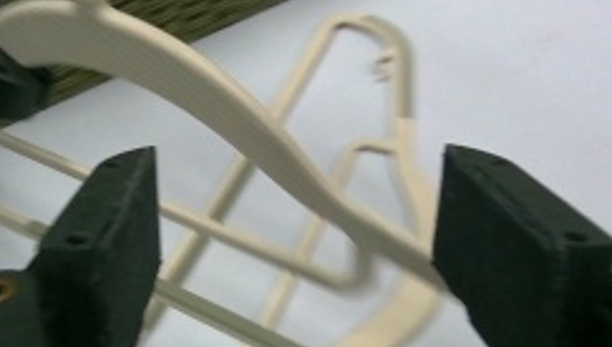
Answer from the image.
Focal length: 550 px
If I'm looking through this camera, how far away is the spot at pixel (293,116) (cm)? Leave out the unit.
34.2
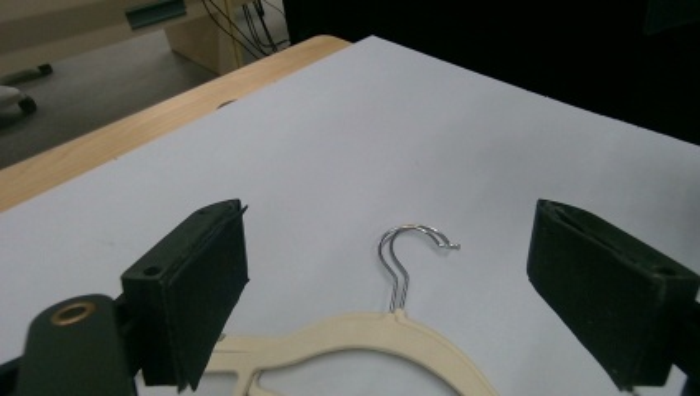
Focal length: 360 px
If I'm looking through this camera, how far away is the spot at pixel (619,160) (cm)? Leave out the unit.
34.9
